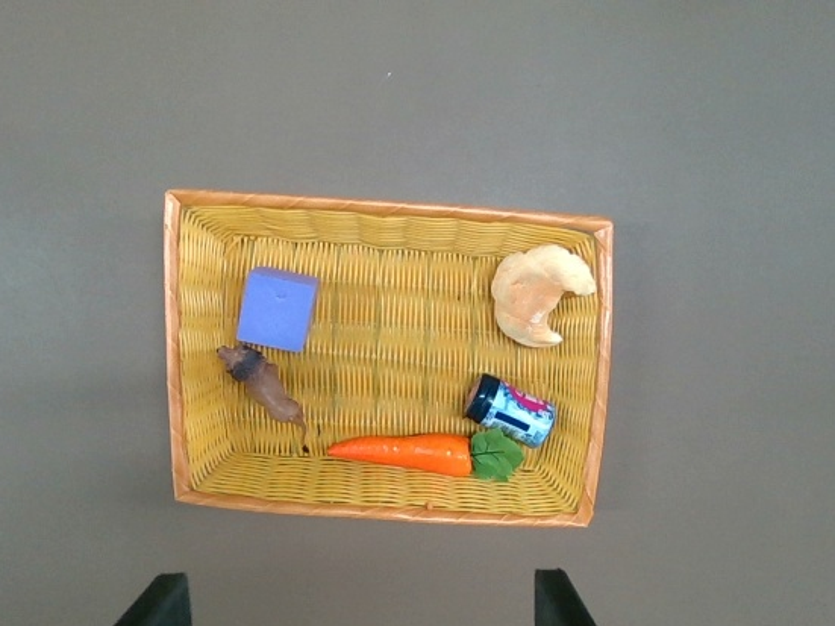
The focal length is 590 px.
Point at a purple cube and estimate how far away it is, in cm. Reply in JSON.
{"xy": [281, 296], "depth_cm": 51.5}
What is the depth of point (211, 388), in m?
0.561
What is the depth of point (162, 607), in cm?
13.2
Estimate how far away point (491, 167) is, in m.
0.564
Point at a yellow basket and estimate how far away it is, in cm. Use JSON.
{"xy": [405, 332], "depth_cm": 58.1}
